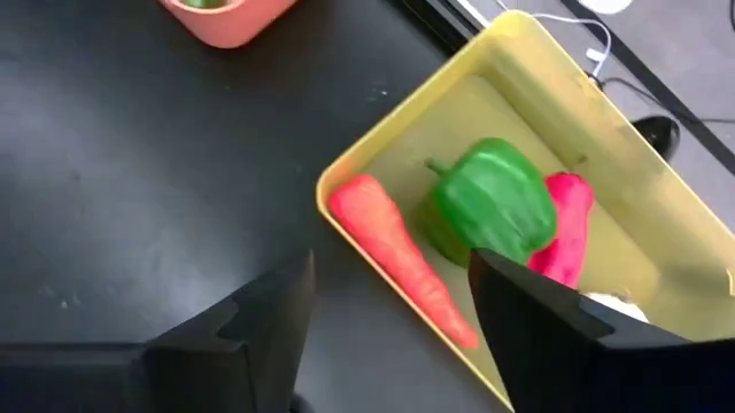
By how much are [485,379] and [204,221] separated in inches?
8.73

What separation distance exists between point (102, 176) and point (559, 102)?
0.319 metres

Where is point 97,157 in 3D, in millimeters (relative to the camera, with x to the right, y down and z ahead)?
(-178, -30, 246)

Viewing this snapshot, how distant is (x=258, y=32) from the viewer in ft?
0.880

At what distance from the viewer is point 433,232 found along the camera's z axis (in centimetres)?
24.4

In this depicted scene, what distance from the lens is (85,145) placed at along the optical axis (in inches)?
9.69

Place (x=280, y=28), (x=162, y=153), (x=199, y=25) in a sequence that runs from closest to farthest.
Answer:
(x=199, y=25), (x=162, y=153), (x=280, y=28)

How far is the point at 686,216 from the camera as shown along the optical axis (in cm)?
25.7

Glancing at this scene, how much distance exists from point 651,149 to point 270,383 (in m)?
0.276

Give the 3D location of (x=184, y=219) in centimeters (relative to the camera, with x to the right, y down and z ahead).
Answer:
(-12.1, 1.1, 25.0)

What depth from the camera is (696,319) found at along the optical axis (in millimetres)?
260

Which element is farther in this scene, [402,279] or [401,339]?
[401,339]

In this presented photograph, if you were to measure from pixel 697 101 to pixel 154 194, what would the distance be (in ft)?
6.005

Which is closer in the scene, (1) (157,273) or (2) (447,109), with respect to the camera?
(1) (157,273)

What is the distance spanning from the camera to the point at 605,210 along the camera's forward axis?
0.300 m

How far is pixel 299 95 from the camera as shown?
0.275m

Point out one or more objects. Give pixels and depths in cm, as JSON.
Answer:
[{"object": "green pepper", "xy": [494, 207], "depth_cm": 21.3}, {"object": "carrot", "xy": [396, 252], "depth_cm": 23.6}, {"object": "yellow-green bin", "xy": [524, 36], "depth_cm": 24.5}, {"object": "pink-red chilli", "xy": [566, 235], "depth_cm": 25.5}]

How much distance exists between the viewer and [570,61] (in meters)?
0.240
